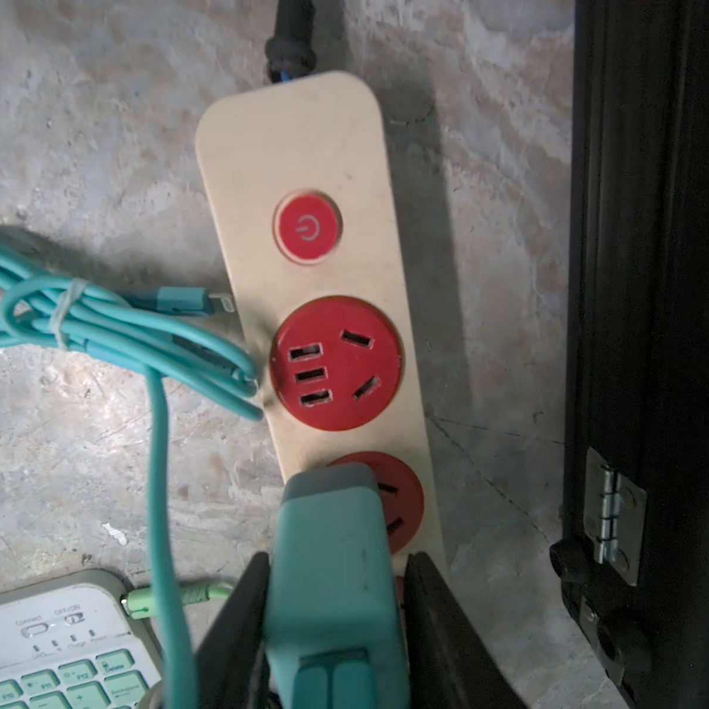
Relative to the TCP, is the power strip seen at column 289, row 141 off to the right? no
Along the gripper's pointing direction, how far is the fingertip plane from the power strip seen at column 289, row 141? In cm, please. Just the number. 4.6
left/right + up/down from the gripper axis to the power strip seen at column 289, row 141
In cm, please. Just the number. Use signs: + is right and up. -1.1, 8.7
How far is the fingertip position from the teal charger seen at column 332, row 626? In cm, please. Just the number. 2.0
